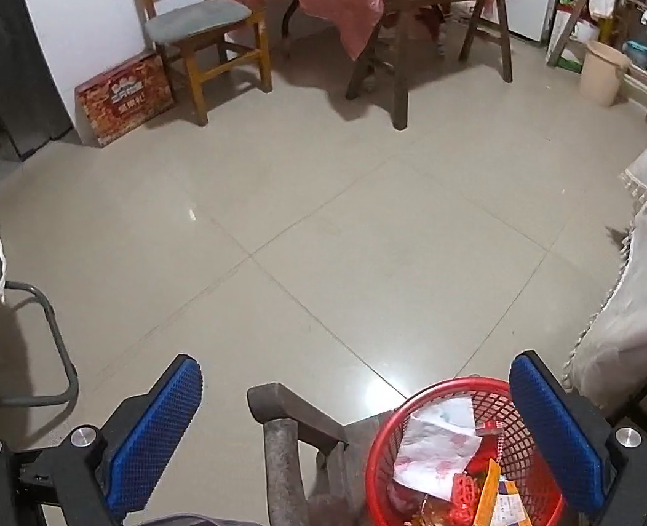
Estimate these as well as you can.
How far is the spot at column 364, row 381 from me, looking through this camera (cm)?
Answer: ~80.5 cm
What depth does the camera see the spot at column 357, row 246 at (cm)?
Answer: ~102.2 cm
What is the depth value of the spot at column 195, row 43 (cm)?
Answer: ~123.5 cm
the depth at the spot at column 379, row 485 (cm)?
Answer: ~32.2 cm
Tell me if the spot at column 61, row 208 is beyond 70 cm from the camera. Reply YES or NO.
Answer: YES
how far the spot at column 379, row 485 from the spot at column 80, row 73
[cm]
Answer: ~182.5 cm
